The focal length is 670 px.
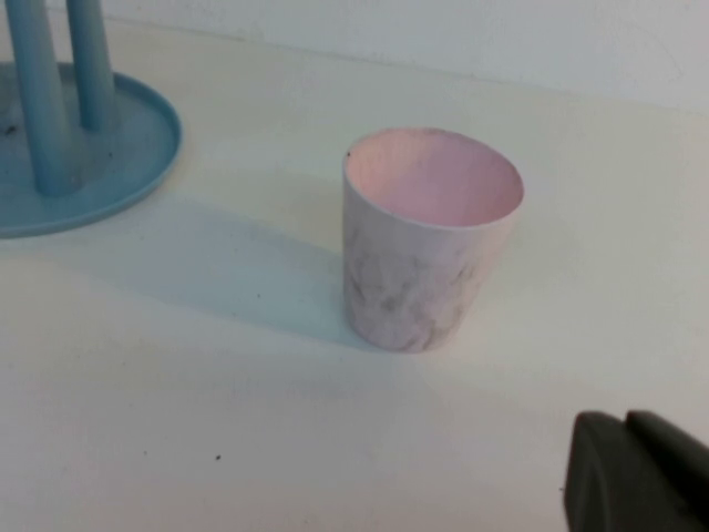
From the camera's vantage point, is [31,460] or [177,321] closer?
[31,460]

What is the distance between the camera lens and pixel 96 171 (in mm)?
389

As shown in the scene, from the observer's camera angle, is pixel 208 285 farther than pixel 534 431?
Yes

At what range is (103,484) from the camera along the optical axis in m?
0.245

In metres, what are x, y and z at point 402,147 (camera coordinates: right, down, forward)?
(0.023, -0.061, 0.307)

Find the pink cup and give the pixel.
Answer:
(427, 237)

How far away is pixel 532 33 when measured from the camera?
0.542 metres

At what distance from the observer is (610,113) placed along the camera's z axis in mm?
543

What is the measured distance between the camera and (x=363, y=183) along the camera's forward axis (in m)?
0.300

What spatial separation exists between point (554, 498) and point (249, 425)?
0.123 m

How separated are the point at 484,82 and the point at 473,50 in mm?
27

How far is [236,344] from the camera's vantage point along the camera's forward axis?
304 millimetres

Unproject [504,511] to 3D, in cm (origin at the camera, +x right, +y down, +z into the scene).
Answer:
(5.8, 8.8, 25.7)

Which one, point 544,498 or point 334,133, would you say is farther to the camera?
point 334,133

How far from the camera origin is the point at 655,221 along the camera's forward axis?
428 mm

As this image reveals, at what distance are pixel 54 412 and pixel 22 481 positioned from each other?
0.100 feet

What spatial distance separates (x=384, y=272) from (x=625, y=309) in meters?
0.156

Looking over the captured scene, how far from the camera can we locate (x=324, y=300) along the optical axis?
333 millimetres
